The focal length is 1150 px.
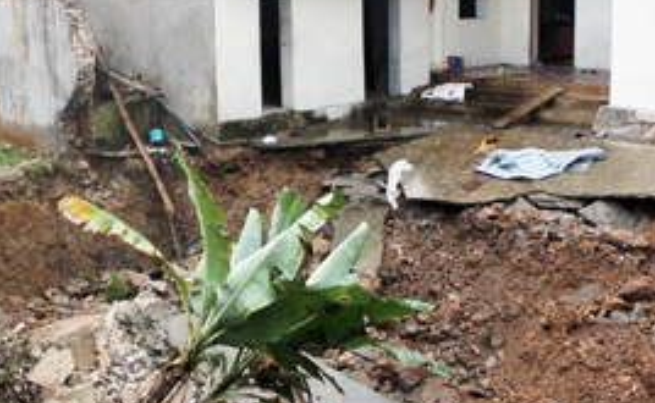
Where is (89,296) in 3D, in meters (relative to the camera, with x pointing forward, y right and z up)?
(14.88, -3.07, -1.23)

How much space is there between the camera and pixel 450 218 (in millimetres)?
14471

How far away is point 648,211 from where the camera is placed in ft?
43.5

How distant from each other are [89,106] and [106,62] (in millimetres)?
1986

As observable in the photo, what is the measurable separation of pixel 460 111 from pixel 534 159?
3.65 metres

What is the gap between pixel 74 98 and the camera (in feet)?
51.6

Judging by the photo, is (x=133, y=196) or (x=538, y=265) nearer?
(x=538, y=265)

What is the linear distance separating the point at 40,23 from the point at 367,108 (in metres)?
5.35

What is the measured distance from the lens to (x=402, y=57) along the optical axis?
19.1 meters

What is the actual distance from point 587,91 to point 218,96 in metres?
5.63

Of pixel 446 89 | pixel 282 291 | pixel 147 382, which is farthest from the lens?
pixel 446 89

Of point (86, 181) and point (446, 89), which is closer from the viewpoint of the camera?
point (86, 181)

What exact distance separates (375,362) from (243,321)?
205 inches

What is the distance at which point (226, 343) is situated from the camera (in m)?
7.71

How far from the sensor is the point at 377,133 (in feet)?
56.0

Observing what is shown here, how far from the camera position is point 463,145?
16291 mm

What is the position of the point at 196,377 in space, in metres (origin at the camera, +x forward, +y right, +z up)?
(11.61, -1.31, -1.77)

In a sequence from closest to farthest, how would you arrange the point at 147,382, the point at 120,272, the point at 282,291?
the point at 282,291 < the point at 147,382 < the point at 120,272

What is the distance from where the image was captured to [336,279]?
808 centimetres

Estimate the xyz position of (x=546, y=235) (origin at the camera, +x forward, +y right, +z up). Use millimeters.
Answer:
(13327, 2529, -395)

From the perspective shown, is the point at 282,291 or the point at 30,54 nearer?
the point at 282,291

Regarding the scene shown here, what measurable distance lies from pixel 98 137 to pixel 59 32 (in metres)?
1.55

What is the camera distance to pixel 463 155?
52.0 ft
